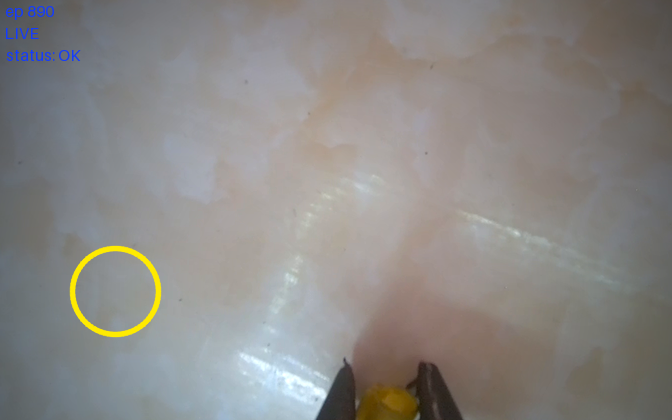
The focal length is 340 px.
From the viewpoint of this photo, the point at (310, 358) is 10.5 cm away.
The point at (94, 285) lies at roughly 12.0 cm from the camera.
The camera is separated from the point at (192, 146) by 10.5 cm.
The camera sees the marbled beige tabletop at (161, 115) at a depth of 10.6 cm.
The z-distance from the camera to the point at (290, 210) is 10.0 cm.
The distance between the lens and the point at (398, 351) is 9.8 cm.
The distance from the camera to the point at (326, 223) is 9.8 cm.
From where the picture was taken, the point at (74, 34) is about 11.0 cm away.
